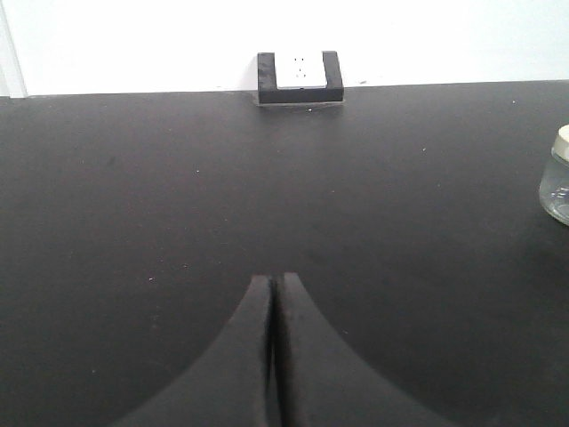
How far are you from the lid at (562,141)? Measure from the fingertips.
roughly 380 mm
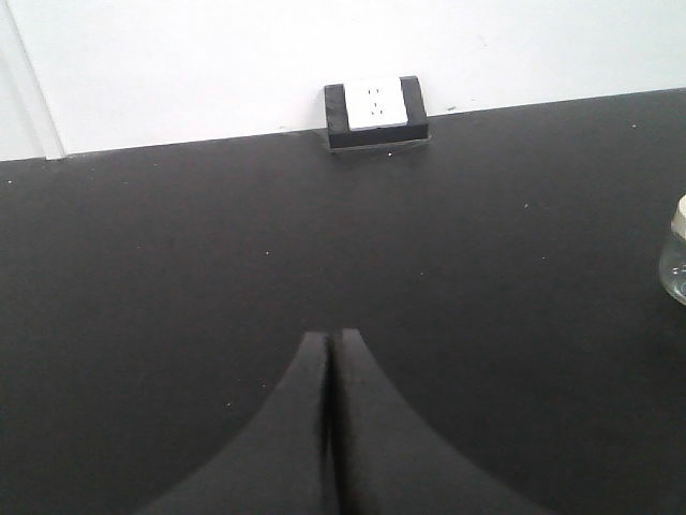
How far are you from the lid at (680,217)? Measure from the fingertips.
roughly 401 mm
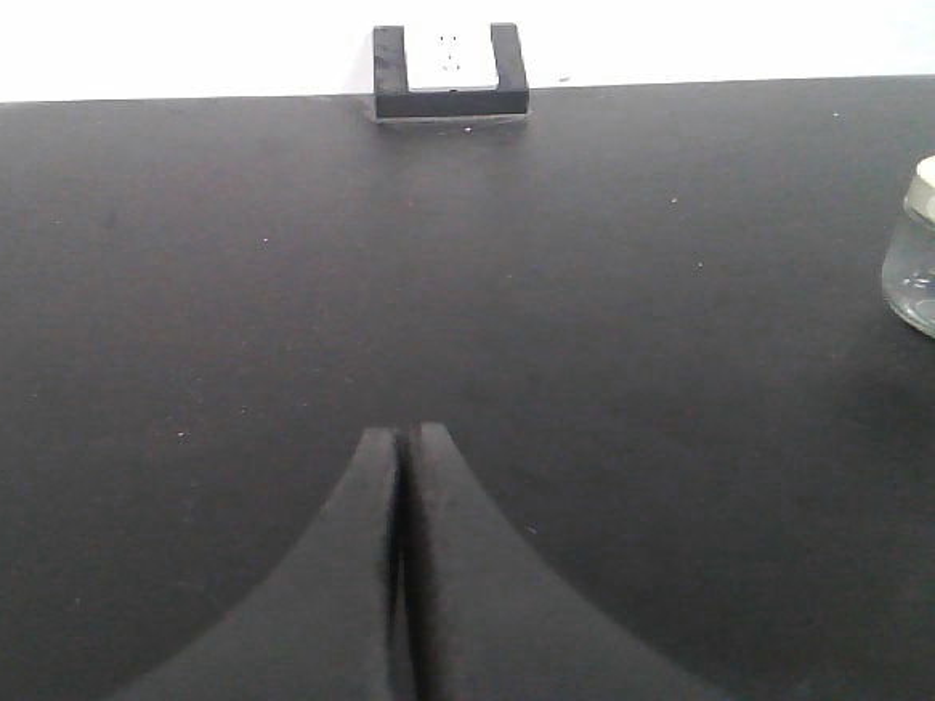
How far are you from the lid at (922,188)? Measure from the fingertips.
roughly 381 mm
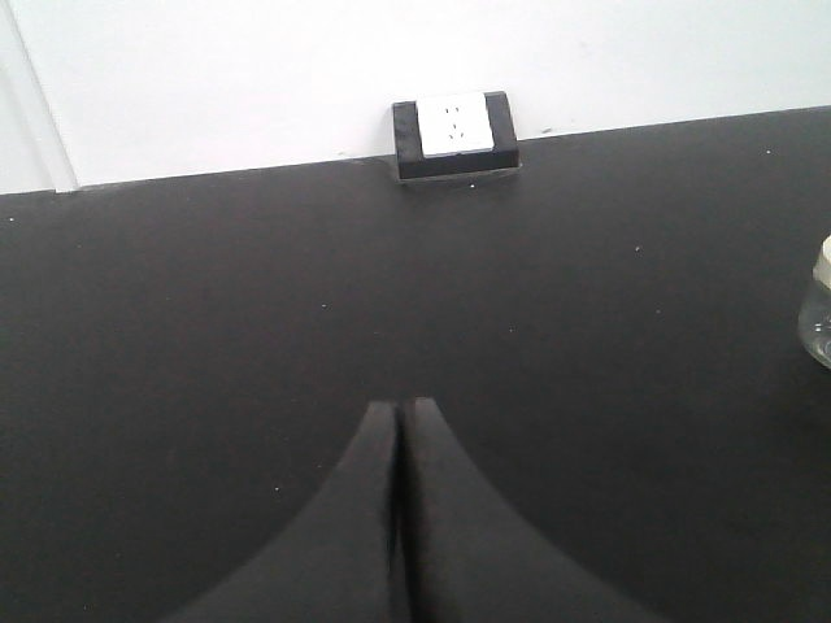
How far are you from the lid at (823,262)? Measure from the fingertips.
roughly 401 mm
